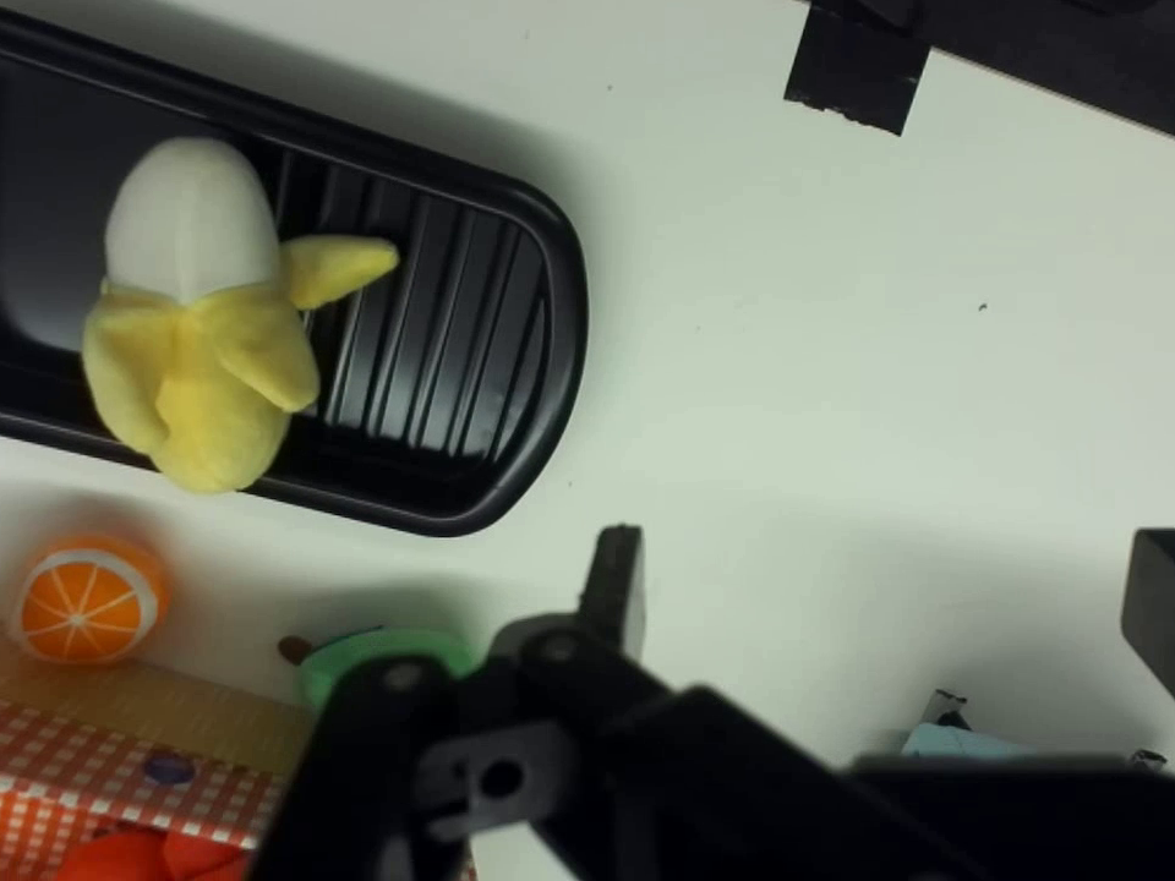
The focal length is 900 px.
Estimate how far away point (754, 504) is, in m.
0.424
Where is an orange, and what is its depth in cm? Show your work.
Pixel: (97, 597)
Endpoints: (72, 662), (114, 539)
Size in the image = √((114 − 72)² + (662 − 539)²) = 130 px
Actual size ≈ 5.2 cm
Distance from the camera = focal length × actual size ÷ size in the image = 900 × 5.2 ÷ 130 = 36.0 cm
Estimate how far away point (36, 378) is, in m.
0.358
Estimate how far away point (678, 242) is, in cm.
37.3
